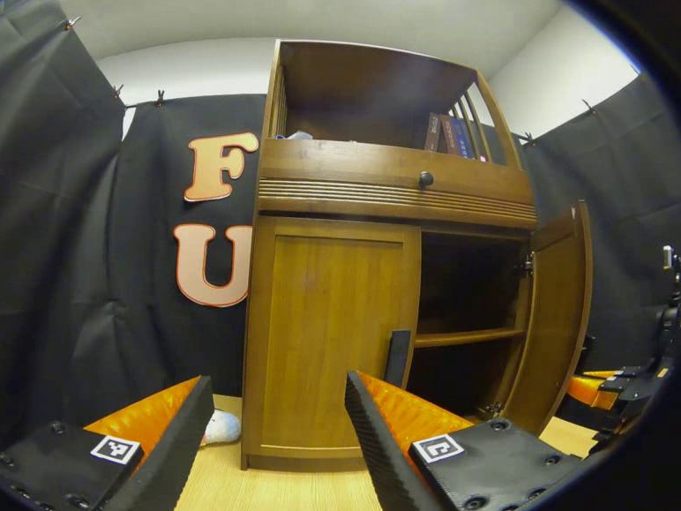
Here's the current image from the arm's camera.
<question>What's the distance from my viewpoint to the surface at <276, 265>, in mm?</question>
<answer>453 mm</answer>
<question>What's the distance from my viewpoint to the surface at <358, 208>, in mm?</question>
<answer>472 mm</answer>
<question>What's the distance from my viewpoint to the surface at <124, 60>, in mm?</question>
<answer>1091 mm</answer>
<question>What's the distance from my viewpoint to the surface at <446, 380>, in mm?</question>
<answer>814 mm</answer>
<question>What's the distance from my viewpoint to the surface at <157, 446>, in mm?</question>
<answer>62 mm</answer>
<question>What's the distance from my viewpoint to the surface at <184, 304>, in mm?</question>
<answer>925 mm</answer>
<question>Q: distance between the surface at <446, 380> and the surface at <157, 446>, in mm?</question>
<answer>950 mm</answer>
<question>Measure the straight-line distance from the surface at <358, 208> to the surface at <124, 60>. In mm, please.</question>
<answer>2211 mm</answer>
